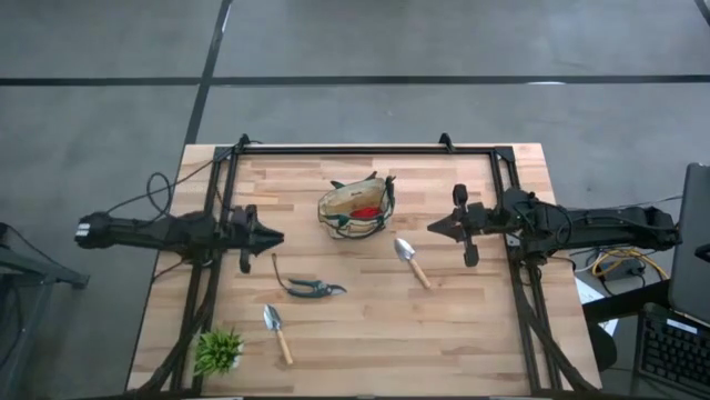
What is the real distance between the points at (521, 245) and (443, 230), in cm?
26.4
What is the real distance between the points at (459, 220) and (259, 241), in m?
0.48
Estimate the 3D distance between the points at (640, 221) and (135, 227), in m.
1.10
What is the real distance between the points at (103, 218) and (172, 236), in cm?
16.8
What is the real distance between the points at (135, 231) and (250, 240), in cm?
26.1
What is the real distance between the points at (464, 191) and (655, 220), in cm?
40.6
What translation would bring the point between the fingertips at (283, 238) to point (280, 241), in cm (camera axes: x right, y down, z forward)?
-0.5, 0.7, -1.5
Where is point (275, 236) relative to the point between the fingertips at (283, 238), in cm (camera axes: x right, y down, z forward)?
-2.0, -0.6, 0.1
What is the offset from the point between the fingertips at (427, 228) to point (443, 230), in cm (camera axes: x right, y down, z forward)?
3.2, 0.4, -1.8
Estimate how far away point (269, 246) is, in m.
0.88
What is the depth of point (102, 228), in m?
0.81
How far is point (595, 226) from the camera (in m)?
0.75
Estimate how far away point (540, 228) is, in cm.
77.3
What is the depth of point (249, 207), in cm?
90.9
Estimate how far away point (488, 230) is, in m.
0.74
